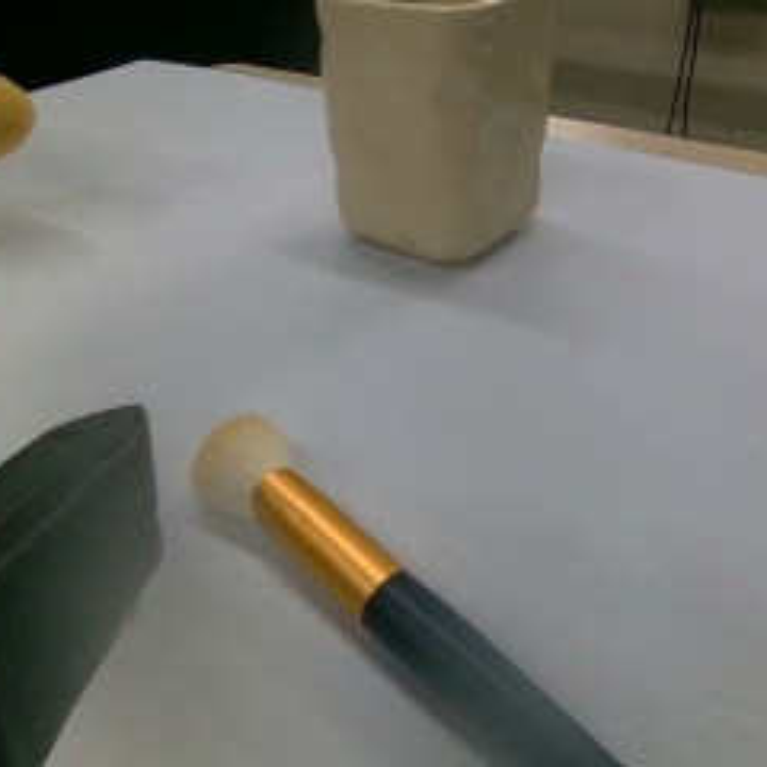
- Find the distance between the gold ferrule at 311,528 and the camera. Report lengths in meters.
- 0.177 meters
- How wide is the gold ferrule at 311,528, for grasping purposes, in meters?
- 0.016 meters
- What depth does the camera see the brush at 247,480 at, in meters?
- 0.187 meters
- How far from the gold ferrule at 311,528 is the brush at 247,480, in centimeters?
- 2.4 centimeters
